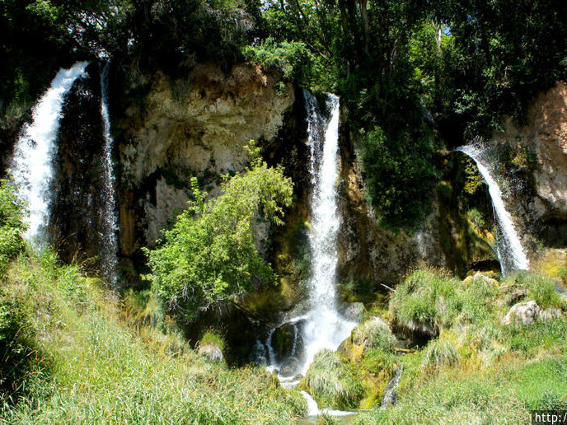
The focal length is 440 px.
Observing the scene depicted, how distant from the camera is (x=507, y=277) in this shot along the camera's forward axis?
12.9 m

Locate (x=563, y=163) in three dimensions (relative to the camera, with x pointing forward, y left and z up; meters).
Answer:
(16.05, -10.51, 1.84)

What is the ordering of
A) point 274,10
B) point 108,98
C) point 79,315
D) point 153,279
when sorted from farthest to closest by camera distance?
point 274,10 → point 108,98 → point 153,279 → point 79,315

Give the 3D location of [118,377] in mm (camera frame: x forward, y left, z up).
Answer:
(6444, 2378, -2384)

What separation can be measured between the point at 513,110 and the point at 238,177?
1175 centimetres

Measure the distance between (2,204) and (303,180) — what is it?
9.04 meters

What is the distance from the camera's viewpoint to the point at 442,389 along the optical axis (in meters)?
7.44

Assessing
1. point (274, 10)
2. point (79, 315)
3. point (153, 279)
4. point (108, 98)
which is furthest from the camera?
point (274, 10)

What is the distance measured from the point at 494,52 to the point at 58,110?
635 inches

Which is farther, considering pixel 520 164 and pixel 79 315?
pixel 520 164

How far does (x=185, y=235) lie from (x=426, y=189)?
8.71 metres

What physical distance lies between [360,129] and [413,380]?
377 inches

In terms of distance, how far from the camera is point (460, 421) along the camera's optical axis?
6033 mm

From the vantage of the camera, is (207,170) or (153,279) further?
(207,170)

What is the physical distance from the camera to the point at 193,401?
5.63 metres

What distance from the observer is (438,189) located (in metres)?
15.7

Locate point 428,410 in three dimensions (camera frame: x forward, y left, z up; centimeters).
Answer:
(675, -227, -309)

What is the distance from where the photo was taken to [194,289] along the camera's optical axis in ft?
38.1

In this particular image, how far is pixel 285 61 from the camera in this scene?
14.9 meters

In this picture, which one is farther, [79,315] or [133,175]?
[133,175]

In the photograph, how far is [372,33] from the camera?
17549 millimetres

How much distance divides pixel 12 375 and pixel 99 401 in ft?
4.75

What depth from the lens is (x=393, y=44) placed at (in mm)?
18441
